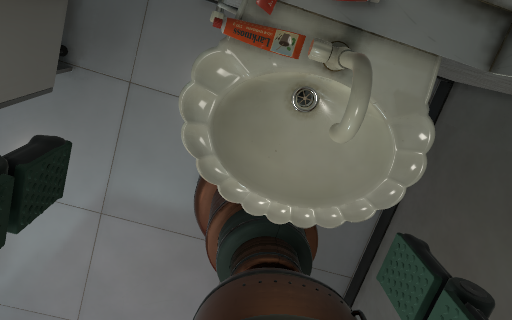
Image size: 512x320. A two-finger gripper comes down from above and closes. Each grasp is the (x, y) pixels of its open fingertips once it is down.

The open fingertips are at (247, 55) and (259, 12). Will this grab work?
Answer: Yes

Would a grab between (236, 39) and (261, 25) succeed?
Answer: No

